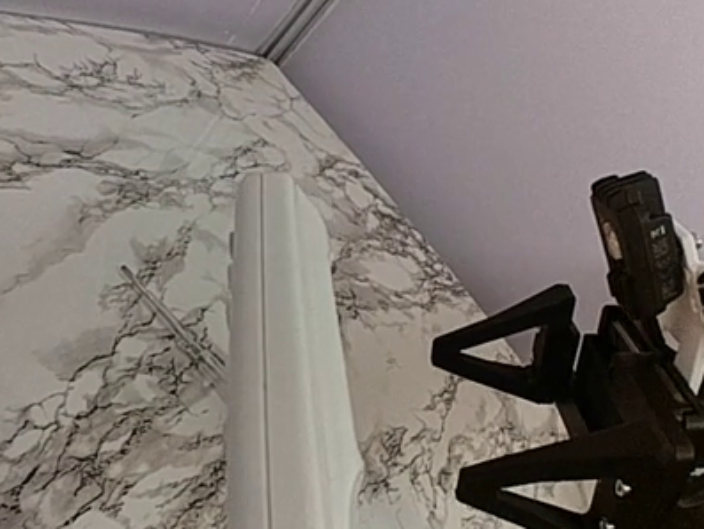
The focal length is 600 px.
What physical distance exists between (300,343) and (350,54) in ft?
2.542

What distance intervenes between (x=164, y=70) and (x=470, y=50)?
384mm

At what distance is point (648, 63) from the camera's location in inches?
24.70

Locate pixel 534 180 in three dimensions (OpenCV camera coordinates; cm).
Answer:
(22.5, -10.5, 71.4)

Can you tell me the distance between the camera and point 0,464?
0.736 feet

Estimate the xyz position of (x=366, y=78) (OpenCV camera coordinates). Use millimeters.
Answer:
(21, -255, 801)

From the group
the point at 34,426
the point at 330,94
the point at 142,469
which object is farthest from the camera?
the point at 330,94

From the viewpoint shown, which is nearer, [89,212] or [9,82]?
[89,212]

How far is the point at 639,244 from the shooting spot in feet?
0.675

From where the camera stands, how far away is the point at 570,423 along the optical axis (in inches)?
11.46

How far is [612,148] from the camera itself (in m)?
0.663

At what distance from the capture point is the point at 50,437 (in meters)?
0.252

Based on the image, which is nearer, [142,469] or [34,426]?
[34,426]

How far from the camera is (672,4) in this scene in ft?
1.973

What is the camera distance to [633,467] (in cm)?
19.0

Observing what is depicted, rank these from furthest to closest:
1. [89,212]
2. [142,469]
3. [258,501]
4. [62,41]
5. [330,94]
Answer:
[330,94] > [62,41] > [89,212] > [142,469] > [258,501]

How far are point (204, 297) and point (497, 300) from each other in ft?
1.507

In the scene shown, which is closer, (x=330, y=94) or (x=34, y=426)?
(x=34, y=426)

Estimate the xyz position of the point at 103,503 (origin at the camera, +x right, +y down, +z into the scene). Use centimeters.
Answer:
(-11.6, 11.2, 24.9)

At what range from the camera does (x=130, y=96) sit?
501 mm

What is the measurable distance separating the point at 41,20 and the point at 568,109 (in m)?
0.590

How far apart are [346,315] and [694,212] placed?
438 millimetres

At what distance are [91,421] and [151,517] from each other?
5.7 centimetres
